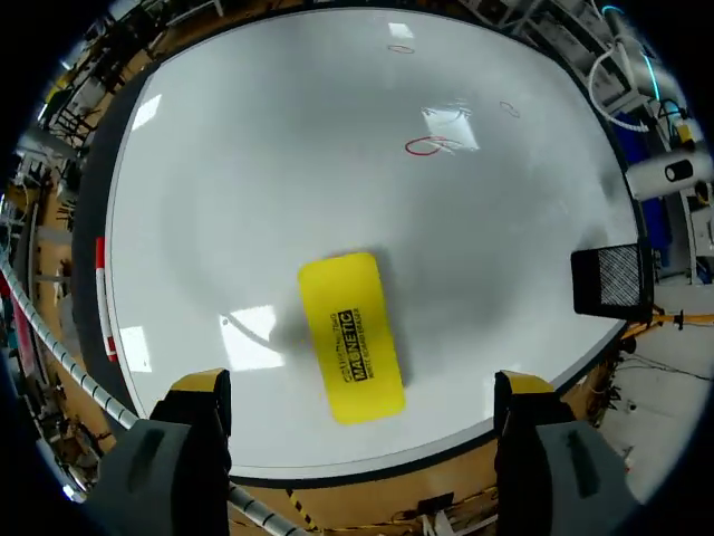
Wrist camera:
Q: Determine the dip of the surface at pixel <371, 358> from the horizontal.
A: 1 deg
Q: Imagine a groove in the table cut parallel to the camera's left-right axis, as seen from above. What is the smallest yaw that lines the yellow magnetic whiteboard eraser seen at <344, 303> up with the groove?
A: 78 deg
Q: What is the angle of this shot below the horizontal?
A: 84 deg
